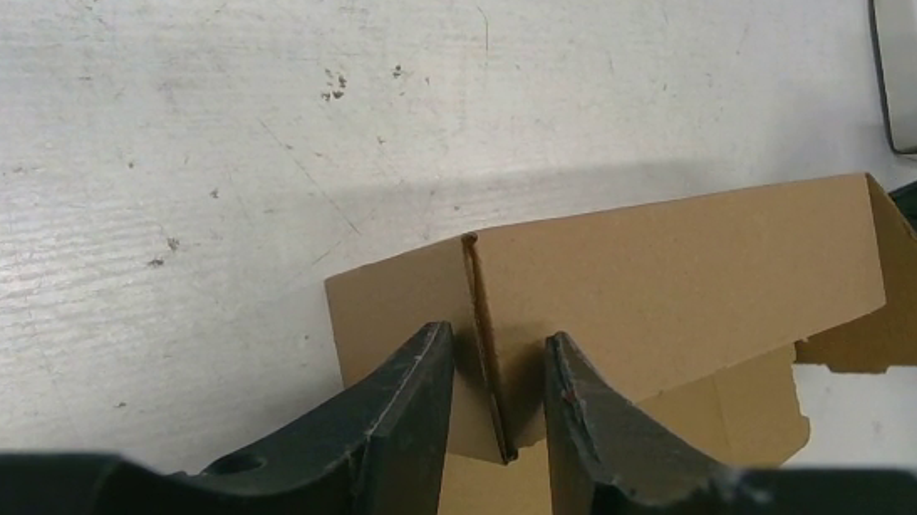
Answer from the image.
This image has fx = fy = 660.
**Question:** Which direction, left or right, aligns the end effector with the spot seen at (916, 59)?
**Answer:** right

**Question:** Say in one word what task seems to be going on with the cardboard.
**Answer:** Folding

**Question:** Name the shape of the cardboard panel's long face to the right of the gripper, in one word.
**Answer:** Quadrilateral

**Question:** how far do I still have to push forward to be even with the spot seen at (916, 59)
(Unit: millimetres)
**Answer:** 310

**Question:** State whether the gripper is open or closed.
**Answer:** Partly open

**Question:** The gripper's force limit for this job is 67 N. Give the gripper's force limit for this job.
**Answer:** 67 N

